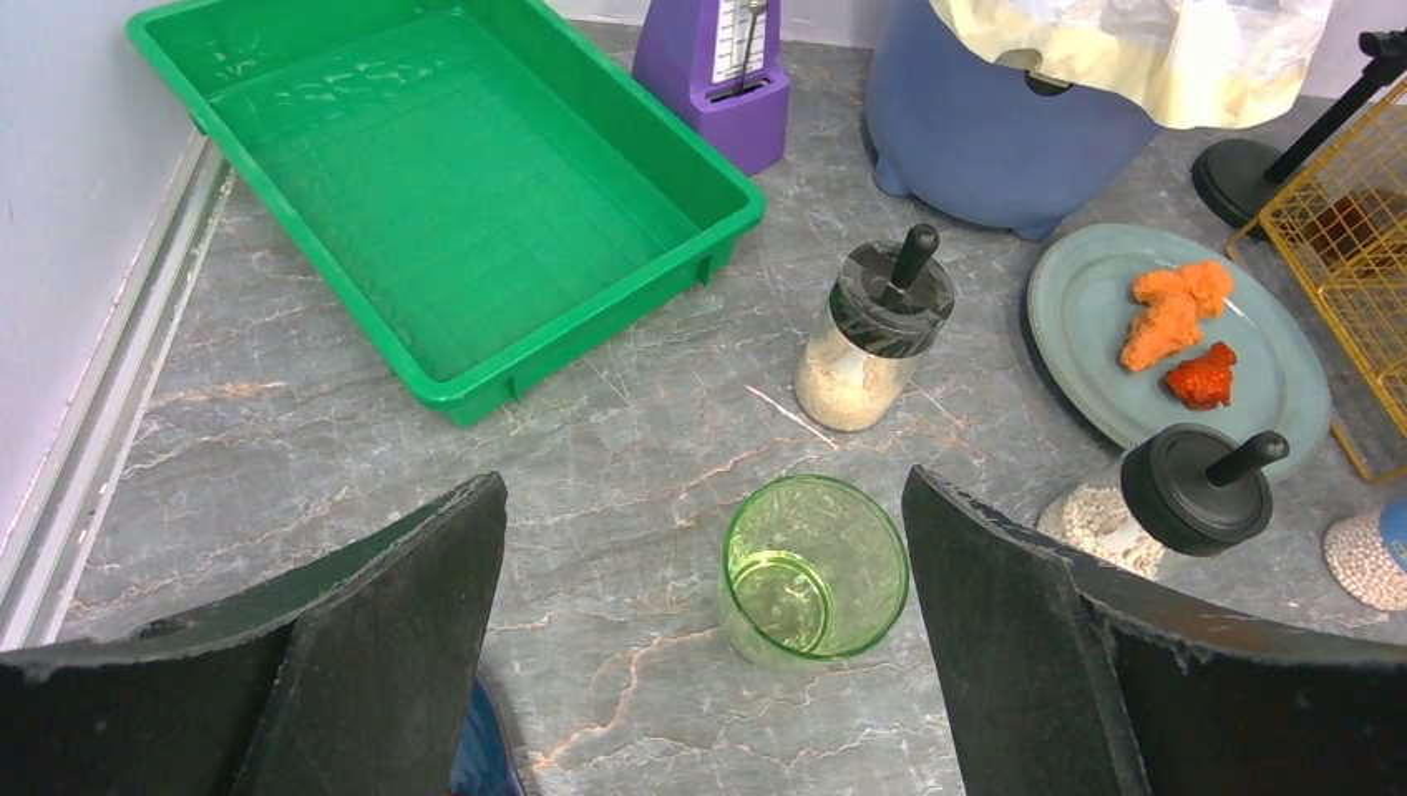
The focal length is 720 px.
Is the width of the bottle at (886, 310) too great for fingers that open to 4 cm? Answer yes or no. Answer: Yes
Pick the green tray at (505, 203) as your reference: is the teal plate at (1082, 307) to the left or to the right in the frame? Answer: Right
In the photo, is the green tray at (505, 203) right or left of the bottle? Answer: Left
